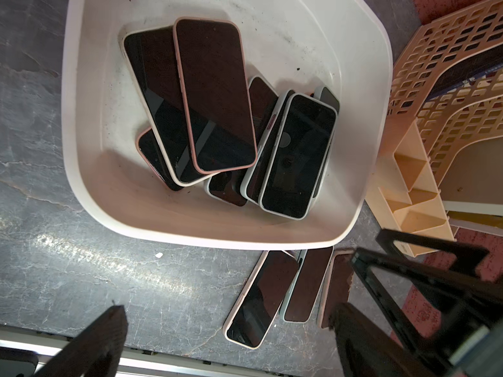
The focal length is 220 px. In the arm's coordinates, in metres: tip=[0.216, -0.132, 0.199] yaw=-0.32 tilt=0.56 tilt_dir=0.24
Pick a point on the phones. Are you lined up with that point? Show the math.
Phones: pixel (214, 97)
Going straight down, the gripper lands at: (174, 235)
Gap right in the image: about 0.059 m
Gap up in the image: about 0.115 m
Image right, in the arm's axes = (cos(yaw), sin(yaw)) = (cos(-0.32), sin(-0.32)) = (0.949, -0.315)
Image up, in the arm's axes = (-sin(yaw), cos(yaw)) = (0.315, 0.949)
Move = gap right * image right + gap up * image up = 0.059 * (0.949, -0.315) + 0.115 * (0.315, 0.949) = (0.092, 0.091) m
Goal = tip + move = (0.216, -0.132) + (0.092, 0.091) = (0.308, -0.041) m
Distance to move = sqrt(0.092^2 + 0.091^2) = 0.129 m
Lined up (within 0.02 m)? 0.129 >= 0.02, so no
